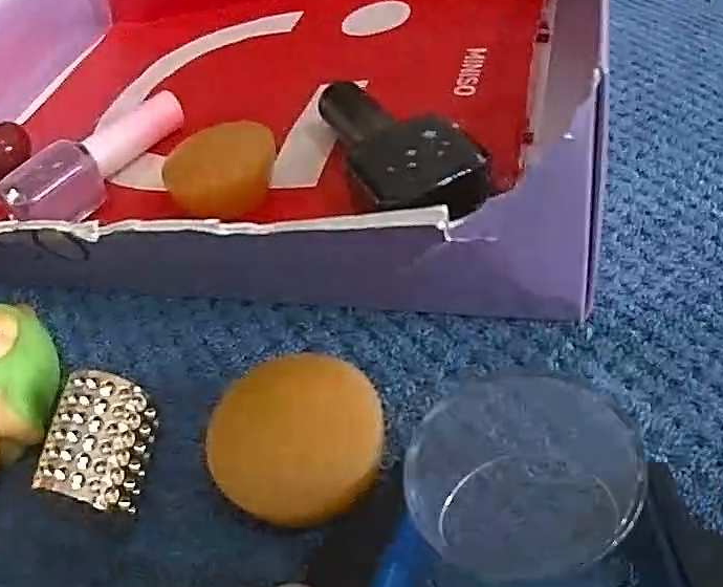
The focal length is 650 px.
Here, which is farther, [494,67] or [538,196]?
[494,67]

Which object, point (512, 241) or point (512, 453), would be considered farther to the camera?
point (512, 241)

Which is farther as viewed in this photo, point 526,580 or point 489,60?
point 489,60

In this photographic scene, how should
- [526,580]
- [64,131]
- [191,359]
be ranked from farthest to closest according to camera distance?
[64,131]
[191,359]
[526,580]

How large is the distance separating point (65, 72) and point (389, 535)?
0.343 metres

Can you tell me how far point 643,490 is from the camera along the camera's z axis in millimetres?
90

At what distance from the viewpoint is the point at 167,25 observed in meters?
0.334

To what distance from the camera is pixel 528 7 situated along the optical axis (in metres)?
0.258

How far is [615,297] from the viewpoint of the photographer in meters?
0.151

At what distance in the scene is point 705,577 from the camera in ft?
0.237

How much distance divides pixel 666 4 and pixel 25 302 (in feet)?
0.996

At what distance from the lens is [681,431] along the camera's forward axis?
0.402 ft

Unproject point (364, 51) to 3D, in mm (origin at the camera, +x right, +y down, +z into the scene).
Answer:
(-3, -102, 262)

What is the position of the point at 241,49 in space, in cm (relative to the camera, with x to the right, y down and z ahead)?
(-6.2, -11.5, 29.1)

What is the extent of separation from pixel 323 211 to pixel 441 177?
4.6cm

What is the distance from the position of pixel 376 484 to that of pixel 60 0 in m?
0.366

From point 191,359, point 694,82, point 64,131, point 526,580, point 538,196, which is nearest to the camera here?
point 526,580

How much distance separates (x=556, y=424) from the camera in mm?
100

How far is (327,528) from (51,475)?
0.061 meters

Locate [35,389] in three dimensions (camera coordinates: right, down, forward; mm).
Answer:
(-85, 23, 148)

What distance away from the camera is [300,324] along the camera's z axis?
166 mm

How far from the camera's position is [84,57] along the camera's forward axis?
34.2 cm

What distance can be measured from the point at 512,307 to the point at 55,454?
0.363ft
